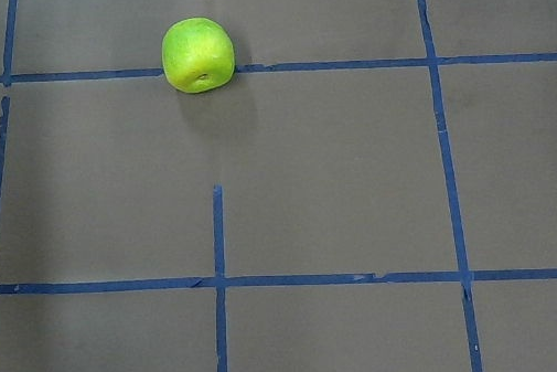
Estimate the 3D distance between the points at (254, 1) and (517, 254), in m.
0.396
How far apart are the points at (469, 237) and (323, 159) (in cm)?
16.8
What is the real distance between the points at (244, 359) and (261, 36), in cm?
35.6
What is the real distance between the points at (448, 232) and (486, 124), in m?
0.131
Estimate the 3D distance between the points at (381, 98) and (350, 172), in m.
0.094
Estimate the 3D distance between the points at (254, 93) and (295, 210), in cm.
14.1
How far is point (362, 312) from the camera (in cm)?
76.7
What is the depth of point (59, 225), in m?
0.823
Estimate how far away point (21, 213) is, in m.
0.826
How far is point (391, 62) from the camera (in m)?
0.875
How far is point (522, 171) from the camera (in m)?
0.816
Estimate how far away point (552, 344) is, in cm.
74.4
